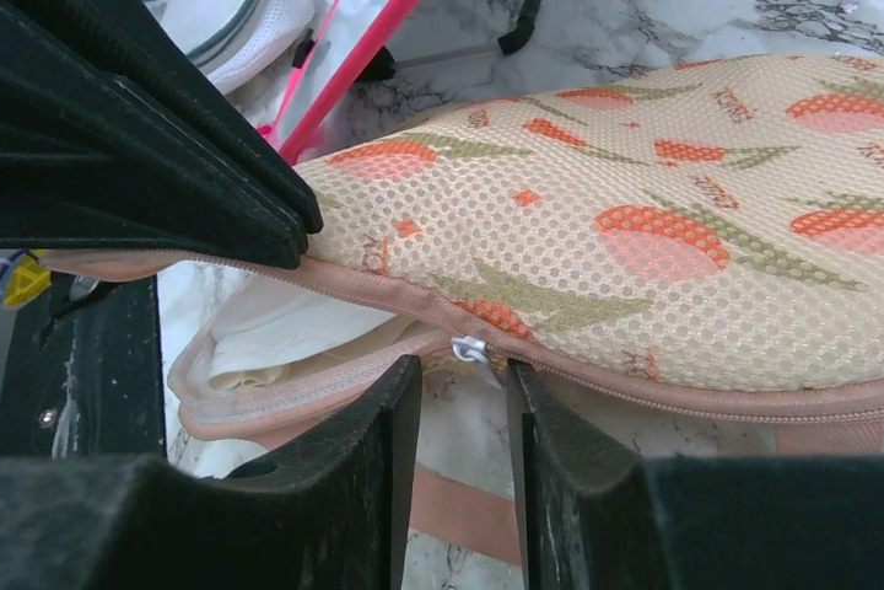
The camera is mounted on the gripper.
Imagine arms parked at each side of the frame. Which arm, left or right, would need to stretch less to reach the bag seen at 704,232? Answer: Right.
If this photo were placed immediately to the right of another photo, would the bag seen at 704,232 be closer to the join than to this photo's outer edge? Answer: No.
